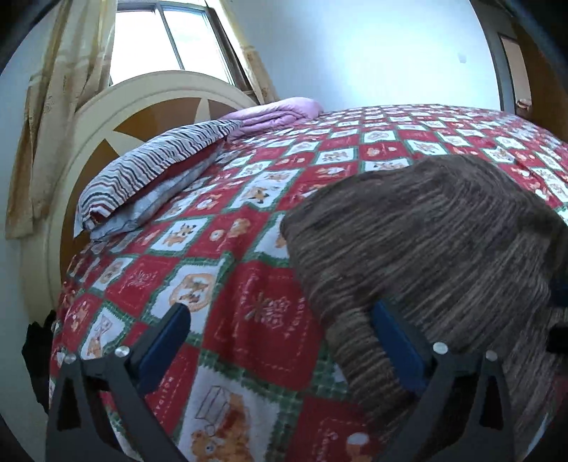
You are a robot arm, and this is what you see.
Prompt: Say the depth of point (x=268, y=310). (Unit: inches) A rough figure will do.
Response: About 6 inches.

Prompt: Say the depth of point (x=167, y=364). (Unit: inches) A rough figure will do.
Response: About 3 inches.

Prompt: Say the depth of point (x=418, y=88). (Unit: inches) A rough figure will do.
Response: About 51 inches.

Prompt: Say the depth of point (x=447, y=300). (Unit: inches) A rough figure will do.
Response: About 3 inches.

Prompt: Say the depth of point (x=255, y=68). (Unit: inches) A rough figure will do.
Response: About 50 inches.

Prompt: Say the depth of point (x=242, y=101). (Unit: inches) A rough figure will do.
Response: About 50 inches.

